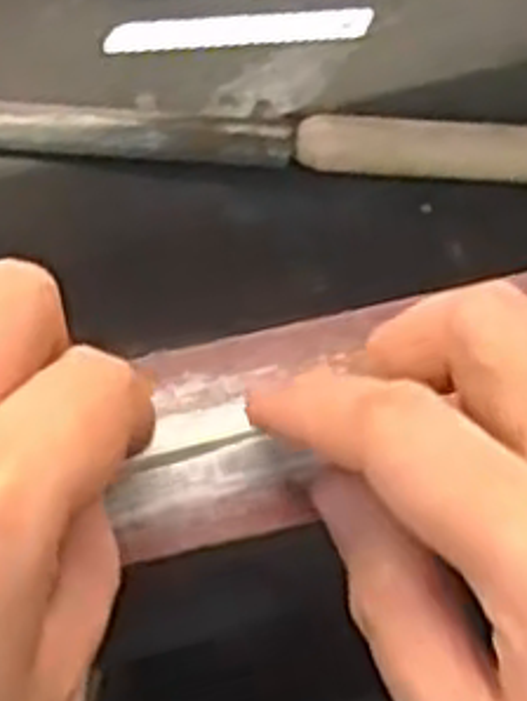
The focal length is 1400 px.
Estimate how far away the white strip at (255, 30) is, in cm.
42.9
